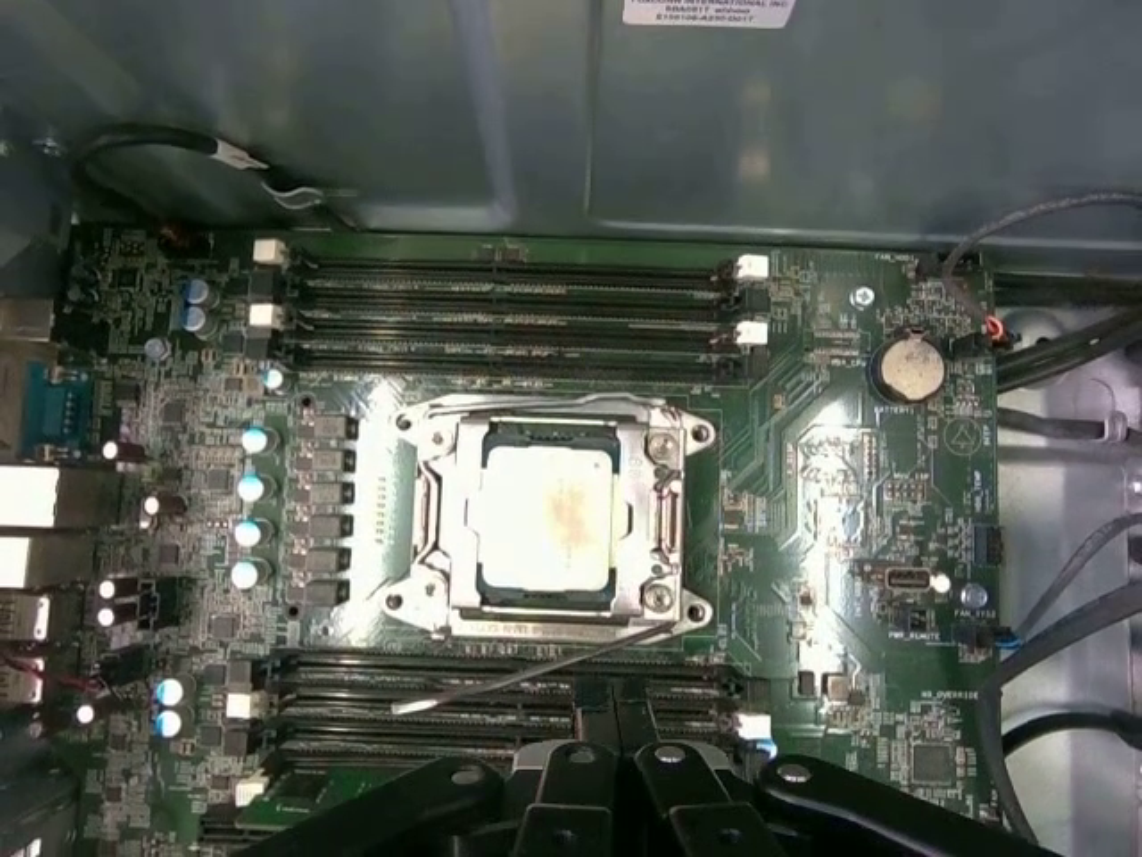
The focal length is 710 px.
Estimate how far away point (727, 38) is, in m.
0.133
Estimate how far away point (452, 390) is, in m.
0.226
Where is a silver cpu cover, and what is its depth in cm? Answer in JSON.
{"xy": [548, 525], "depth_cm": 21.4}
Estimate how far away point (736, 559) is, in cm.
22.2
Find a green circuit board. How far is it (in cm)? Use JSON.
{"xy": [830, 491], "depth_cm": 22.4}
